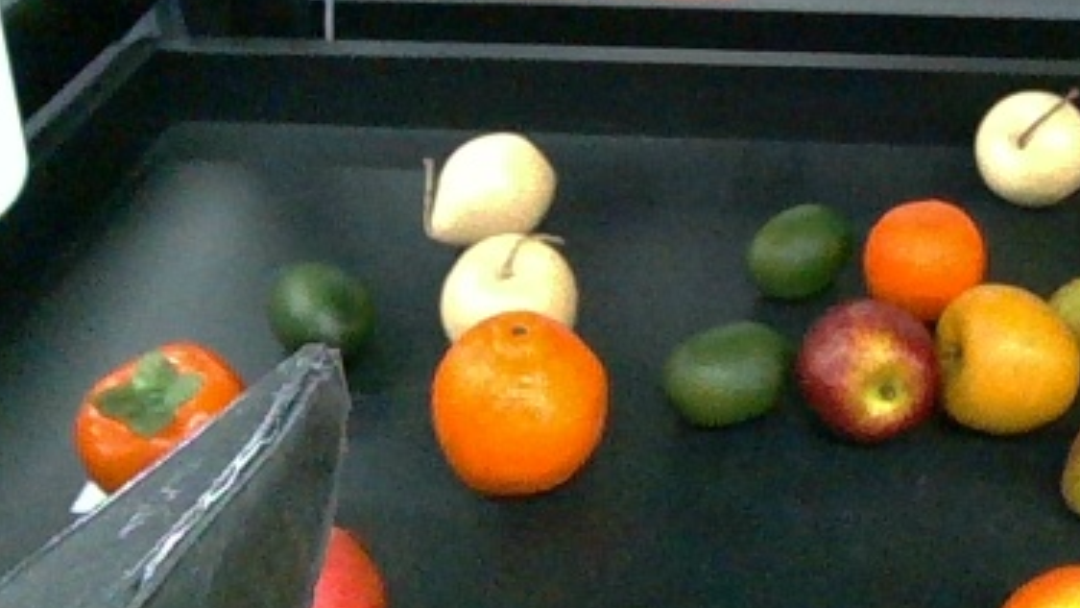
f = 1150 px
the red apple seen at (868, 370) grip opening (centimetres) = 8.3
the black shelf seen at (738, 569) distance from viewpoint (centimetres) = 61.0
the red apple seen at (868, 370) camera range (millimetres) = 666
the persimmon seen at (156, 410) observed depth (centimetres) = 61.0
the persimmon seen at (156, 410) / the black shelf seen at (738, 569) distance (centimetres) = 32.2
